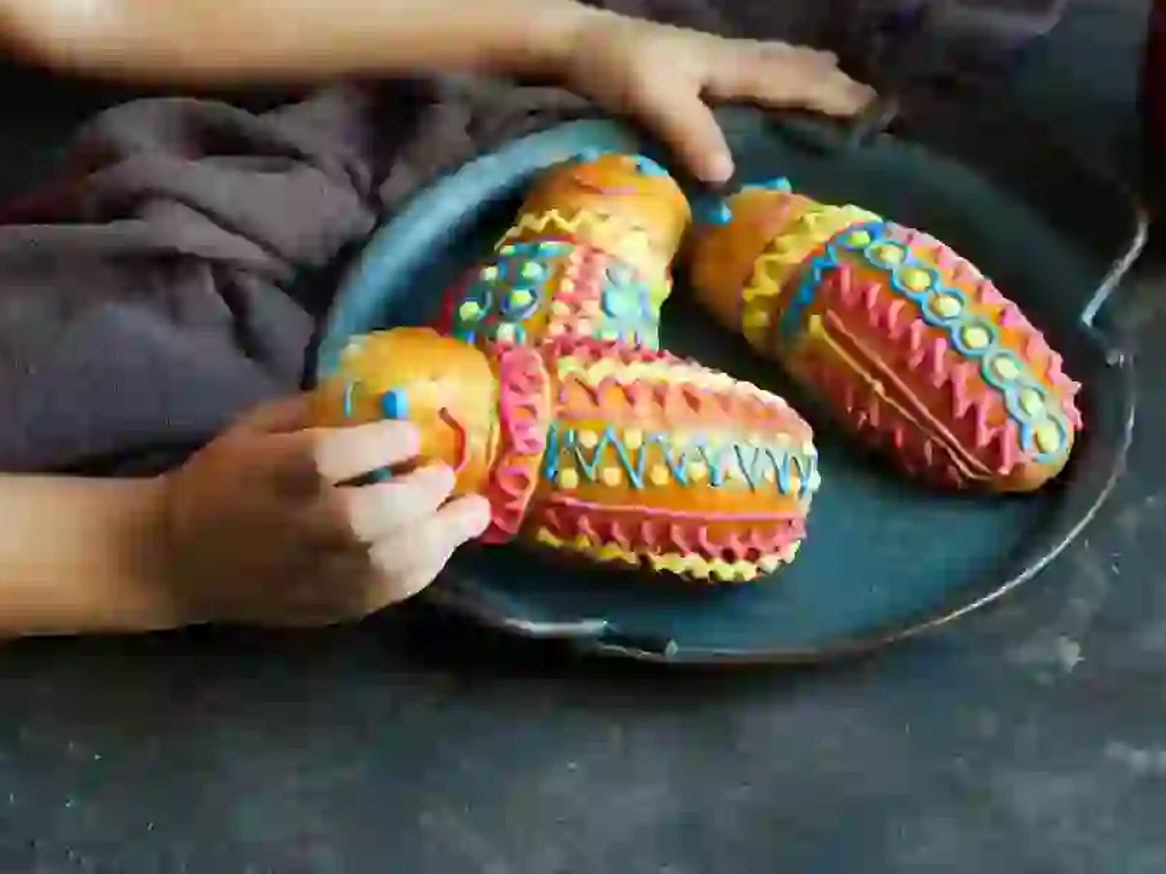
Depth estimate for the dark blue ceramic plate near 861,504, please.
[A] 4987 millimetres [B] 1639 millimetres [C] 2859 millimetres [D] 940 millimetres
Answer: [D]
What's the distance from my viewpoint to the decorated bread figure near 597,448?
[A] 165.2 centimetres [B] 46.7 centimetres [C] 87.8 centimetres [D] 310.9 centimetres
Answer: [C]
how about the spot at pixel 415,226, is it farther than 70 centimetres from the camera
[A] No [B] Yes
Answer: [B]
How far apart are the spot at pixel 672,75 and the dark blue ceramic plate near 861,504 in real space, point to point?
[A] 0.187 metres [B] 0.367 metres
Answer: [A]
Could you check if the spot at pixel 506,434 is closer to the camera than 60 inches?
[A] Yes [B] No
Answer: [A]
